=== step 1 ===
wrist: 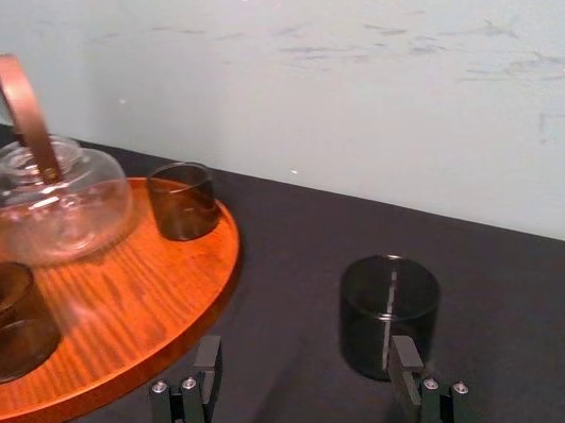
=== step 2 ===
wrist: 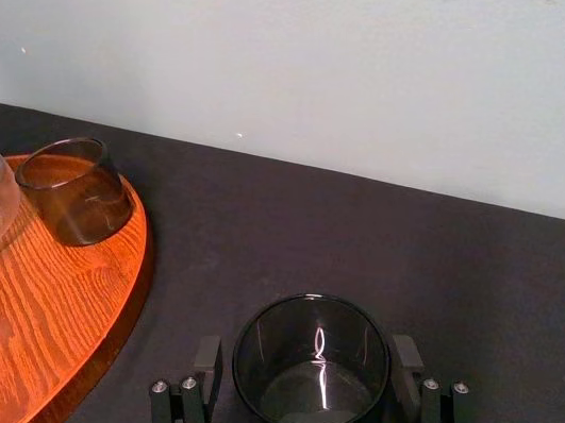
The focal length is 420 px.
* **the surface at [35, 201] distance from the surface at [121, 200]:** 59 millimetres
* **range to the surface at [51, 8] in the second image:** 439 millimetres
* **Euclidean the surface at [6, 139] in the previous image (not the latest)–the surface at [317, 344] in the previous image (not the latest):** 738 millimetres
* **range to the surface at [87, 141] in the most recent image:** 331 millimetres
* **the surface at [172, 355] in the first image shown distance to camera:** 295 millimetres
